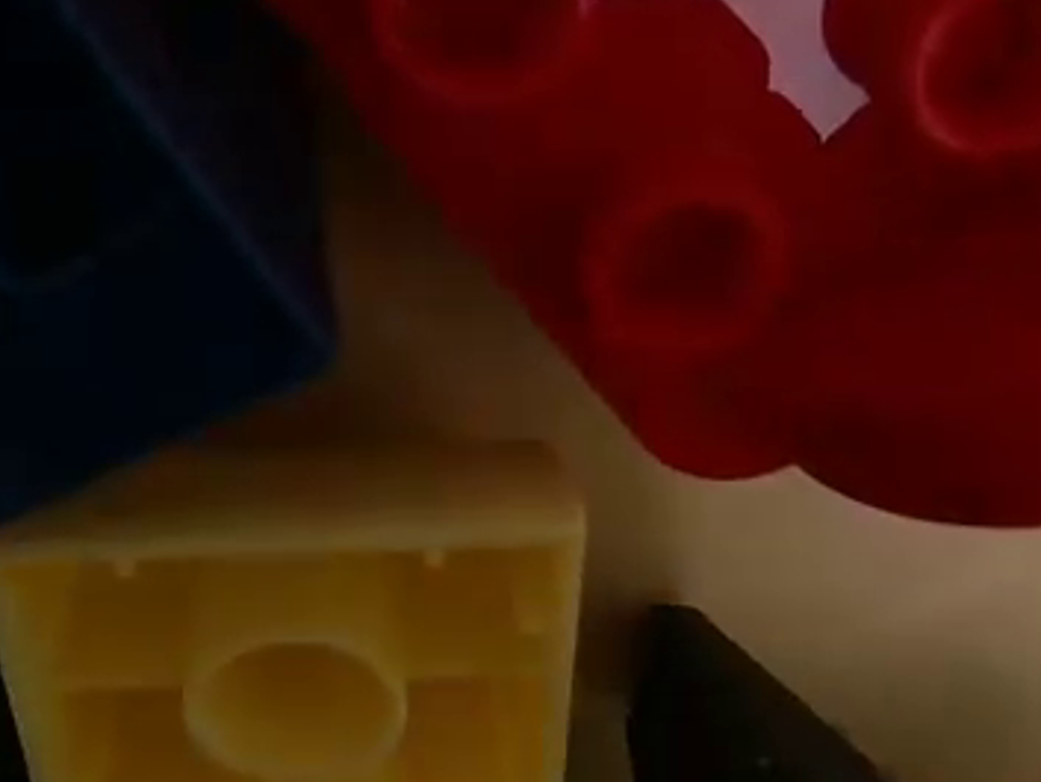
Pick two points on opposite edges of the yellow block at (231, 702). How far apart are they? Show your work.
Real size ≈ 3.5 cm
Endpoints: (13, 702), (567, 702)
Size in the image = 567 - 13 = 554 px
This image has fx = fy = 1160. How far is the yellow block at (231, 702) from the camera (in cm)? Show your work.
Depth = focal length * real size / size in the image = 1160 * 3.5 / 554 = 7.3 cm
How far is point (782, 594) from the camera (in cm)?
9.6
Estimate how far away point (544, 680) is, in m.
0.072
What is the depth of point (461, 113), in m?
0.053
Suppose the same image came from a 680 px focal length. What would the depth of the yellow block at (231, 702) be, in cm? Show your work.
Depth = focal length * real size / size in the image = 680 * 3.5 / 554 = 4.3 cm
